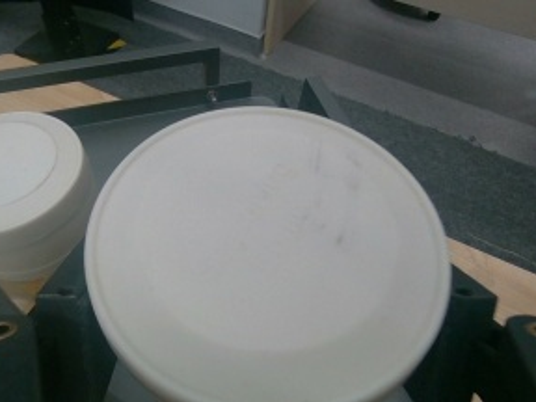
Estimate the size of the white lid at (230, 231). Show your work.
Physical span ≈ 6.0 cm
Opposite edges: (142, 143), (388, 389)
Span in pixels = √((388 − 142)² + (389 − 143)²) = 348 px
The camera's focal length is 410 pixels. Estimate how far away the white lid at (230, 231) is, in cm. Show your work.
Distance = focal length × physical span ÷ span in pixels = 410 × 6.0 ÷ 348 = 7.1 cm
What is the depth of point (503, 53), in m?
1.56
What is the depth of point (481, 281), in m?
0.37
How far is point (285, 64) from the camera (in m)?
1.56
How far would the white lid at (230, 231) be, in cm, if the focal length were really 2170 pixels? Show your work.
Distance = focal length × physical span ÷ span in pixels = 2170 × 6.0 ÷ 348 = 37.4 cm
